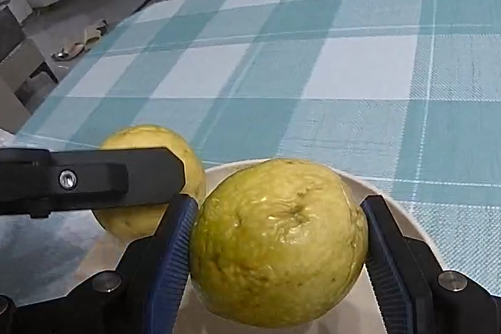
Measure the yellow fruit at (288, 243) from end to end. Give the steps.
True span ≈ 4.6 cm
Edge pixels: (190, 243), (367, 243)
Span in pixels = 367 - 190 = 177 px
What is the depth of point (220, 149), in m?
0.27
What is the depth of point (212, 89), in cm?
32.5
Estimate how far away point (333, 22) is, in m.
0.34
